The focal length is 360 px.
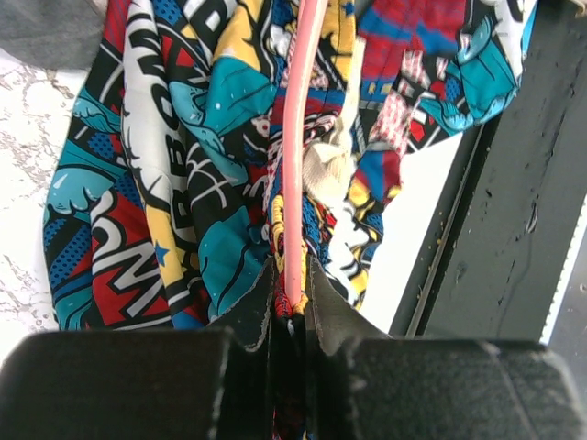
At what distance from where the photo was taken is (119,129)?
226mm

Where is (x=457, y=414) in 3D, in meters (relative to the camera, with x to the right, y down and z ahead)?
(0.013, 0.016, 0.030)

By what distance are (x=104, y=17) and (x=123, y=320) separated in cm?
18.2

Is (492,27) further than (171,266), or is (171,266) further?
(492,27)

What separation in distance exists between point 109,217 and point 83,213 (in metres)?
0.020

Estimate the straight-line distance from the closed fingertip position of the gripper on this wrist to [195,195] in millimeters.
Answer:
76

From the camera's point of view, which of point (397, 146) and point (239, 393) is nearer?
point (239, 393)

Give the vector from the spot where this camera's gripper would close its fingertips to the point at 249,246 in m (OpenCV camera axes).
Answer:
(-0.024, -0.005, 0.043)

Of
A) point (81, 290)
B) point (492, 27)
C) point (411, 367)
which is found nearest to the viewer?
point (411, 367)

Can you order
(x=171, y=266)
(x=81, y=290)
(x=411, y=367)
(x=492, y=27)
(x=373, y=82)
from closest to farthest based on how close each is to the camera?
(x=411, y=367)
(x=171, y=266)
(x=81, y=290)
(x=373, y=82)
(x=492, y=27)

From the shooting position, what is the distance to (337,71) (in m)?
0.220

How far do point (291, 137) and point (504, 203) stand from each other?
287 mm

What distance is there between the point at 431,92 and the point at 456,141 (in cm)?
5.4

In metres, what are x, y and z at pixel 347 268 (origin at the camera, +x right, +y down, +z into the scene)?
(0.029, 0.028, 0.213)

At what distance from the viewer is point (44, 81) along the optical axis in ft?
0.759

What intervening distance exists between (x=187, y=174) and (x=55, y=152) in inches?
4.19

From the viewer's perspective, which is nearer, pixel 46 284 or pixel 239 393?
pixel 239 393

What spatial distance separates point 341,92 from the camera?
220 mm

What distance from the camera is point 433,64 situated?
10.07 inches

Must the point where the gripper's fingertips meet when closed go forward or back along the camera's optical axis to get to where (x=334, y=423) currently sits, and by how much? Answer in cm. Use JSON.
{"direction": "back", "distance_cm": 11.3}

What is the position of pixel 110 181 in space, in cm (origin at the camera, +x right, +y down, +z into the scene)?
(-12.0, -2.6, 22.8)

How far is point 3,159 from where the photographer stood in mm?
226

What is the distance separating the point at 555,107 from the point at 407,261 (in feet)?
0.672

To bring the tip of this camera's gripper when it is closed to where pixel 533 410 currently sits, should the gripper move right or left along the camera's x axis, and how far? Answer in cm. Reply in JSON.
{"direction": "right", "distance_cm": 2.1}

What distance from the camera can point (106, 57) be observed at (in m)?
0.217

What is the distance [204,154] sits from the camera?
0.199 meters

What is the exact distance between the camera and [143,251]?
0.703 ft
